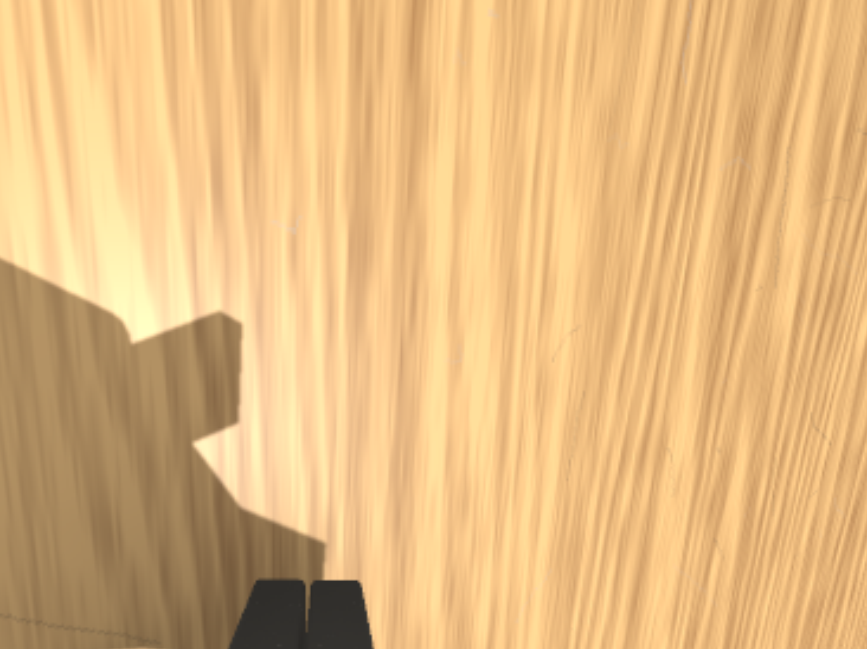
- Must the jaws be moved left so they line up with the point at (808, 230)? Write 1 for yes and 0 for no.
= 0
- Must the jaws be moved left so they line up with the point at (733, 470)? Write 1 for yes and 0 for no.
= 0
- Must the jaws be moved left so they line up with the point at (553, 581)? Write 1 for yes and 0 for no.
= 0
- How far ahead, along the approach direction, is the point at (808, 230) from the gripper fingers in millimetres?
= 66
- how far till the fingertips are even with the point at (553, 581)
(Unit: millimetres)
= 38
